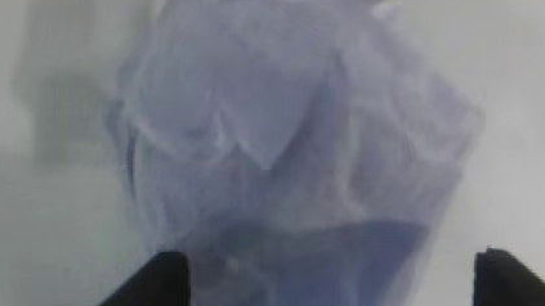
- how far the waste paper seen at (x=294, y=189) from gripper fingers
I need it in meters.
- I estimate 0.022 m.
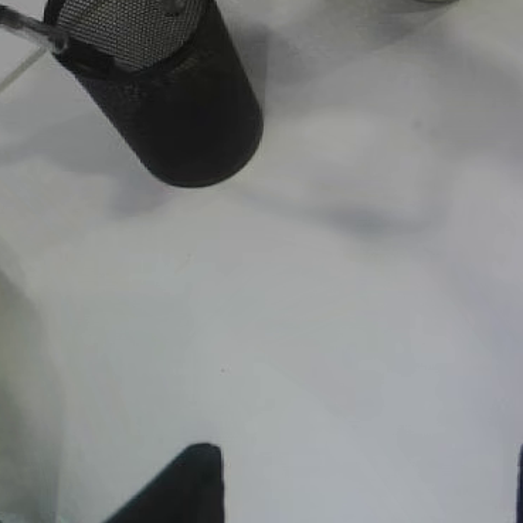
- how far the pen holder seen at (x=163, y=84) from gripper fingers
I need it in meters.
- I estimate 0.263 m.
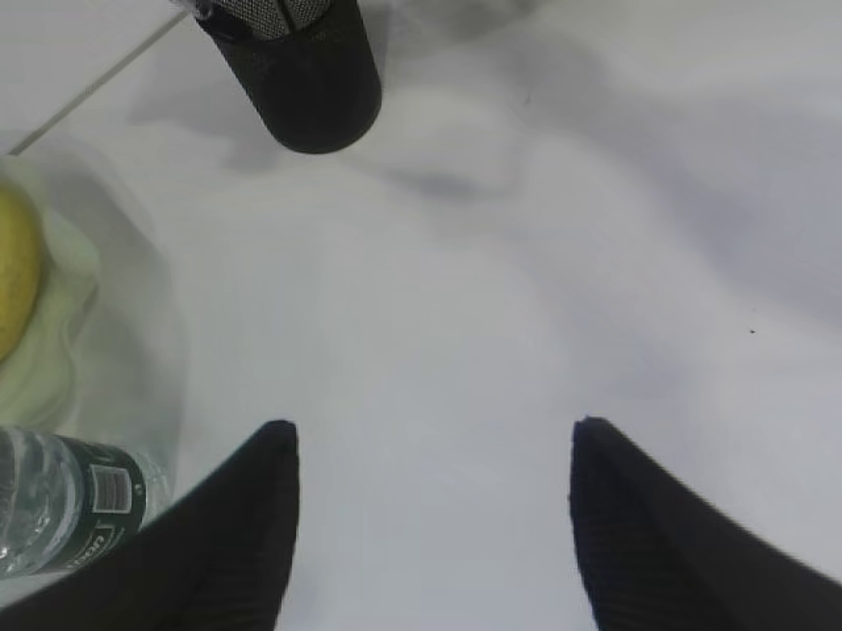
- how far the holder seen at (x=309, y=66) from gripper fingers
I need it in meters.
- I estimate 0.266 m.
